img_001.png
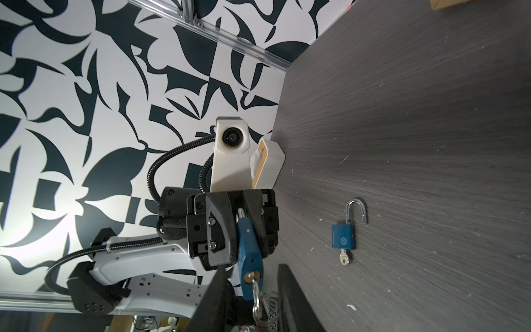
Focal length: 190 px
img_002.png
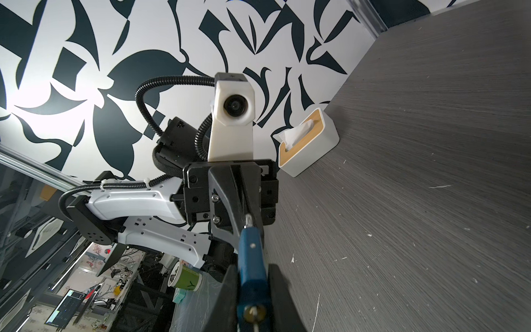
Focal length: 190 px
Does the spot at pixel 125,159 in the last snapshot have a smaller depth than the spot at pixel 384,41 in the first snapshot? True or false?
False
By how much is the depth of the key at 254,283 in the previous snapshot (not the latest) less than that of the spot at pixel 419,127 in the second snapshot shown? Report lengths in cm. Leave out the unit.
21.5
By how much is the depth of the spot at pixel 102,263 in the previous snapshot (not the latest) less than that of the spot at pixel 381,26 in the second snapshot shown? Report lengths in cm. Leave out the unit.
29.6
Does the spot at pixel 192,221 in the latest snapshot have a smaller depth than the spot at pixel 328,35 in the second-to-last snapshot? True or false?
True
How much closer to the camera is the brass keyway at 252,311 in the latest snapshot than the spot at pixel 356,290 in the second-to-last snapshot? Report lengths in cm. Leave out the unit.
19.5
